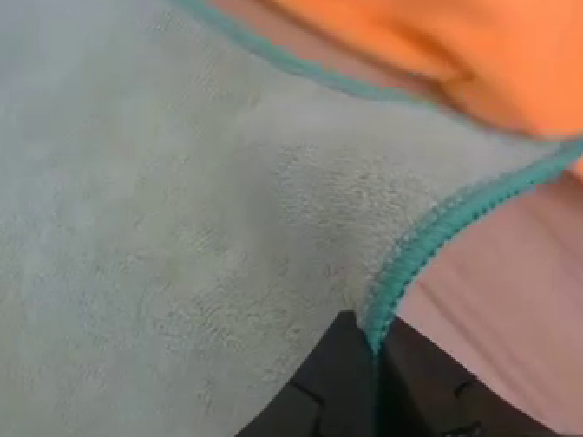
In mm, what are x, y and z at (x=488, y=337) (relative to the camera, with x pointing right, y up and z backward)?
(81, -49, -228)

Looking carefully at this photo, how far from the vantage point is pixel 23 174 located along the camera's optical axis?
217mm

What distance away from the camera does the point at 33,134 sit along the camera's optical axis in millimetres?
223

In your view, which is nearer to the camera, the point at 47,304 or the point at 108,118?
the point at 47,304

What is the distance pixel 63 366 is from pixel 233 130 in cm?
11.2

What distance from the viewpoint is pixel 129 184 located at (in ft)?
0.731

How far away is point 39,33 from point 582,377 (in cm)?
26.9

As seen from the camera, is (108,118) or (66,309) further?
(108,118)

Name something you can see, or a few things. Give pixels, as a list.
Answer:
- teal hem [396, 288]

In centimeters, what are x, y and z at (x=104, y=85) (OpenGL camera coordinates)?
(-7.7, 5.5, -23.7)

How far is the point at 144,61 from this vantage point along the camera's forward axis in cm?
24.4

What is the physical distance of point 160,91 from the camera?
241 millimetres

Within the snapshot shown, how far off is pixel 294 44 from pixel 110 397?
0.170 meters

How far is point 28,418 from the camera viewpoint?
7.35 inches

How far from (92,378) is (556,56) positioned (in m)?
0.226

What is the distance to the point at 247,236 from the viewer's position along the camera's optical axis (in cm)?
21.8

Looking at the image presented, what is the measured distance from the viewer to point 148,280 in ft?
0.692

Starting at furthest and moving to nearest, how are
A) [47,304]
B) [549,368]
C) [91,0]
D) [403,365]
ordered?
[91,0]
[549,368]
[47,304]
[403,365]
